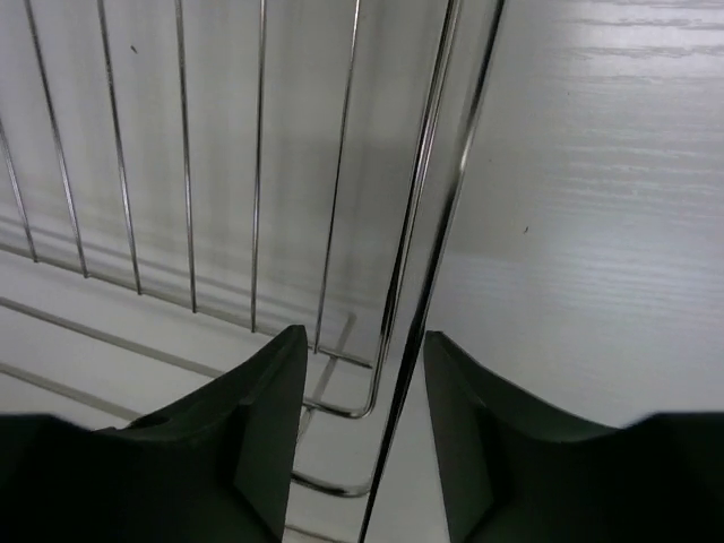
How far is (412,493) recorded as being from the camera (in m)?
0.248

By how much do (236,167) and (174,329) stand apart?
0.103 m

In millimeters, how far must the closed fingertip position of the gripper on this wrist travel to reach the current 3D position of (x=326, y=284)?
60

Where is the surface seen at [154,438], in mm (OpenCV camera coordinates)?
(-30, 22, 61)

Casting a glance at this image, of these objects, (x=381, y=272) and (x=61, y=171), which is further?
(x=61, y=171)

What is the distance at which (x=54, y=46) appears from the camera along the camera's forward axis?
7.48 inches

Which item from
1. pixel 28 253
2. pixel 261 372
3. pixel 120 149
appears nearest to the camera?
pixel 261 372

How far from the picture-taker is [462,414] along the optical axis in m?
0.094

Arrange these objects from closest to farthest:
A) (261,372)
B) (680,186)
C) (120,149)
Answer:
(261,372), (680,186), (120,149)

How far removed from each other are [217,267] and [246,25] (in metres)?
0.107

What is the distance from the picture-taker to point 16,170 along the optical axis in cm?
22.8

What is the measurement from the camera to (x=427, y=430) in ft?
0.737

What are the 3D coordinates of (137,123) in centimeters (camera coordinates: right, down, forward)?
(-10.3, -6.8, 19.5)

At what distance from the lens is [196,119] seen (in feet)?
0.610

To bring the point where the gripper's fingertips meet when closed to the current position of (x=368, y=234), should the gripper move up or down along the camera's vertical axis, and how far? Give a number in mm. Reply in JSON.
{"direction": "up", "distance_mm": 39}

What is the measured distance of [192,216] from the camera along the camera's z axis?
208 millimetres

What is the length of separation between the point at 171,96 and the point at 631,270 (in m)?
0.195

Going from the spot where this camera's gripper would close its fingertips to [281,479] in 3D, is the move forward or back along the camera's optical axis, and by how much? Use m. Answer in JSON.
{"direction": "back", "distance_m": 0.038}

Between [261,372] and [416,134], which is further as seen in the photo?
[416,134]

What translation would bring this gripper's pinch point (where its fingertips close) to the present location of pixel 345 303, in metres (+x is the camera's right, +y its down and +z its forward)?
(-0.009, -0.009, 0.056)

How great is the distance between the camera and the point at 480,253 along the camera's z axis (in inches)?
6.94

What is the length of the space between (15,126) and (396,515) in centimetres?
28.8

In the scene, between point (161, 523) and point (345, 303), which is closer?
point (161, 523)

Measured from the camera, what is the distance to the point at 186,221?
211 mm

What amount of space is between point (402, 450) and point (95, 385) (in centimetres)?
20.4

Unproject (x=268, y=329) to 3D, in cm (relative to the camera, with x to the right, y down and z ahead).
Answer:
(-5.1, 2.6, 22.2)

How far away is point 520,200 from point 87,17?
0.189 meters
